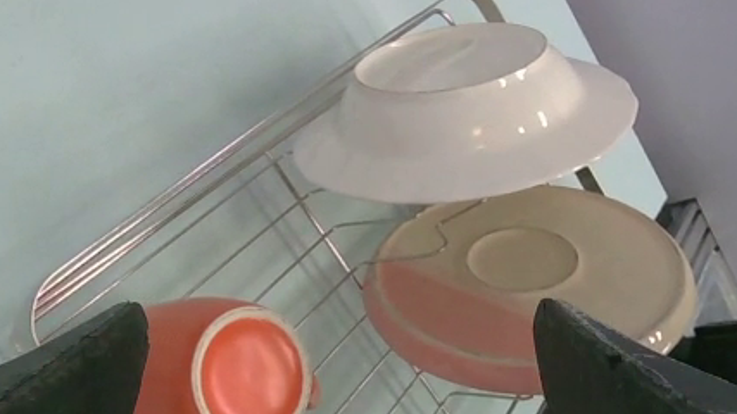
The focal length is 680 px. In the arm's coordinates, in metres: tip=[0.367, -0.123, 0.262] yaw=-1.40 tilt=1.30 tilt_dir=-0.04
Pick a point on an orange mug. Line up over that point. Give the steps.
Orange mug: at (230, 382)
Going straight down, the gripper lands at: (39, 410)
Offset right in the picture ≈ 0.042 m
Offset up in the picture ≈ 0.004 m
Picture right, in the arm's axes = (cos(yaw), sin(yaw)) = (cos(-1.40), sin(-1.40)) = (0.170, -0.985)
Picture up, in the arm's axes = (-sin(yaw), cos(yaw)) = (0.985, 0.170)
Move = offset right × picture right + offset up × picture up = 0.042 × (0.170, -0.985) + 0.004 × (0.985, 0.170) = (0.011, -0.041) m
Goal = tip + move = (0.367, -0.123) + (0.011, -0.041) = (0.378, -0.164) m
Distance to move = √(0.011² + (-0.041)²) = 0.042 m
Already lined up (within 0.02 m)? 0.042 ≥ 0.02, so no
